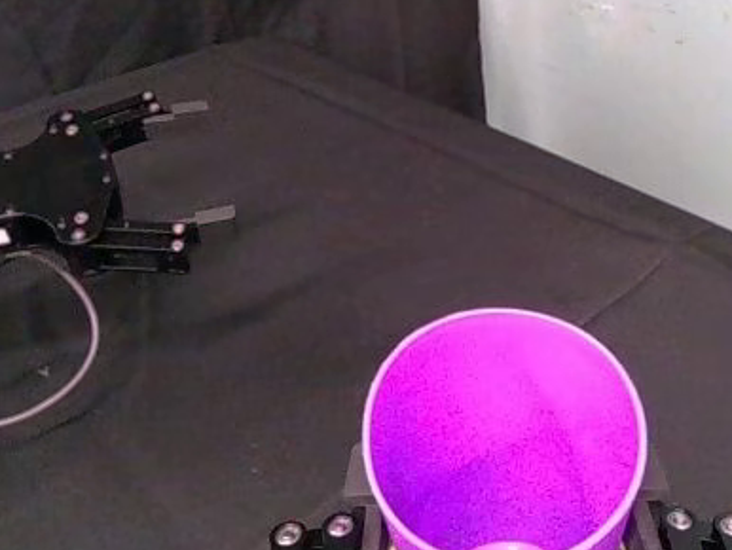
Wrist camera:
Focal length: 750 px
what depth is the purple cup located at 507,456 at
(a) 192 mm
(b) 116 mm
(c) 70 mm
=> a
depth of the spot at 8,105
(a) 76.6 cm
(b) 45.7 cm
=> a
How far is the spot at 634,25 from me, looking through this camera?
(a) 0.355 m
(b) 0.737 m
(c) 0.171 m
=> b
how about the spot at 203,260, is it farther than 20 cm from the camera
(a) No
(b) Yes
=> b
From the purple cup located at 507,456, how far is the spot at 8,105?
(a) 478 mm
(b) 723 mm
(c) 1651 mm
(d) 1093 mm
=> b
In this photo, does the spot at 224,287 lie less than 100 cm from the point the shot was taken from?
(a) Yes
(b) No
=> a
